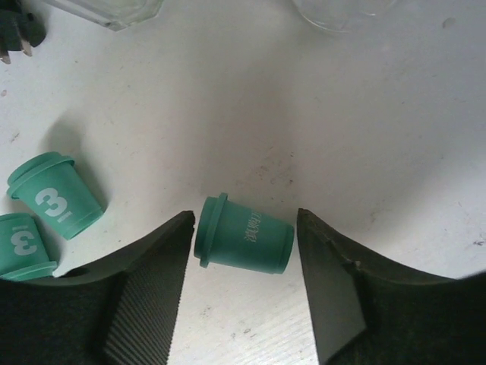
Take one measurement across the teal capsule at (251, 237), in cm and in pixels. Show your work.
True size: about 4.3 cm
Opposite edges: (198, 227), (292, 245)
Size in pixels = sqrt((292 - 198)^2 + (245 - 227)^2) = 96 px
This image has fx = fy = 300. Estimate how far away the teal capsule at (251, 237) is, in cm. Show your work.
Distance from the camera = focal length * true size / size in pixels = 300 * 4.3 / 96 = 13.4 cm
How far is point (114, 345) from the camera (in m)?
0.068
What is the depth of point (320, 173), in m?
0.147
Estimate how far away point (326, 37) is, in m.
0.138
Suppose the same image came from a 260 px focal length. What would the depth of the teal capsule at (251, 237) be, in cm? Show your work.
Distance from the camera = focal length * true size / size in pixels = 260 * 4.3 / 96 = 11.6 cm
